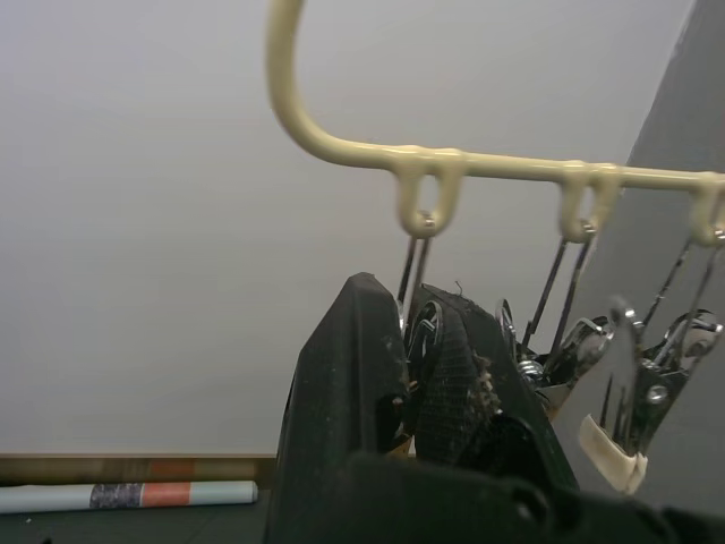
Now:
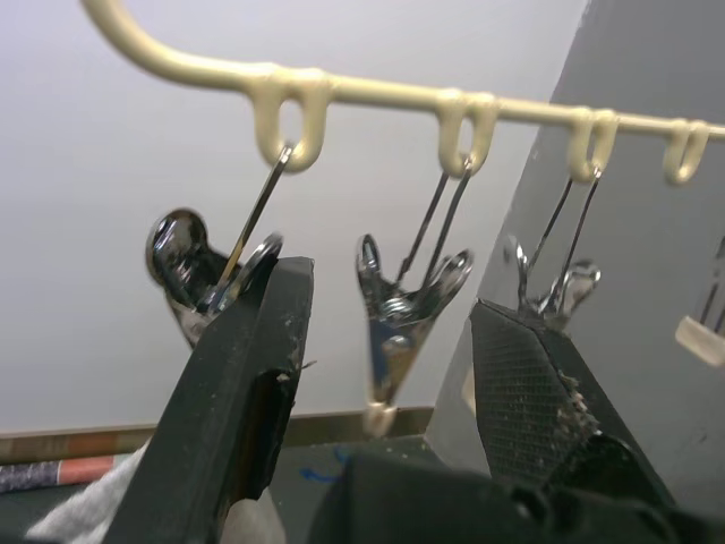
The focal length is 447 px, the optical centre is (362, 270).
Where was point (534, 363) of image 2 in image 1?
on the gripper
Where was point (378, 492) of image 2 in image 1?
on the gripper
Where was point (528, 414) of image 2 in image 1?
on the gripper
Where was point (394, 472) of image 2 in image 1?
on the gripper
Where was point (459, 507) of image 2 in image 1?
on the gripper
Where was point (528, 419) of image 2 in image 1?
on the gripper
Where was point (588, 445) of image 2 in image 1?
on the gripper
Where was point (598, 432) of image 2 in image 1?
on the gripper
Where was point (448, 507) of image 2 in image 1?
on the gripper
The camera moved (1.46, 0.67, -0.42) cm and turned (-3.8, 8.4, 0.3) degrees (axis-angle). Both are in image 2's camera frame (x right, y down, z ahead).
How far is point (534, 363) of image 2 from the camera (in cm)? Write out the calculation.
Match in image 1: it moves with the camera, so can't triangulate
Depth by eye ≈ 7.7 cm
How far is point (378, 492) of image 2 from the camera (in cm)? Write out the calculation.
Match in image 1: it moves with the camera, so can't triangulate
Depth by eye ≈ 4.4 cm
